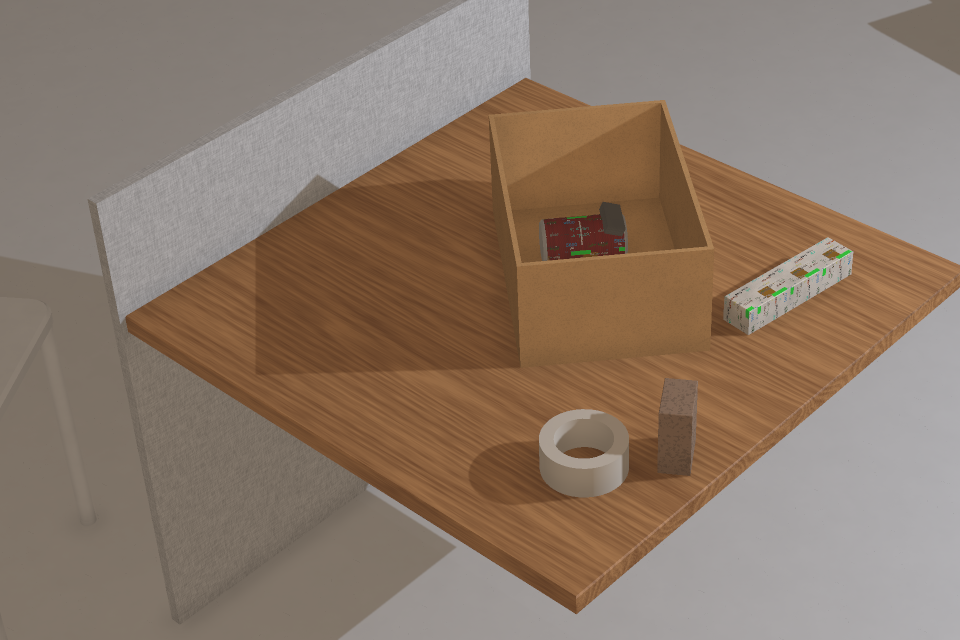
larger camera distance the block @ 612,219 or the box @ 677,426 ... the block
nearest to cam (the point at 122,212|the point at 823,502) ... the point at 122,212
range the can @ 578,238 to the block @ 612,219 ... 0.06m
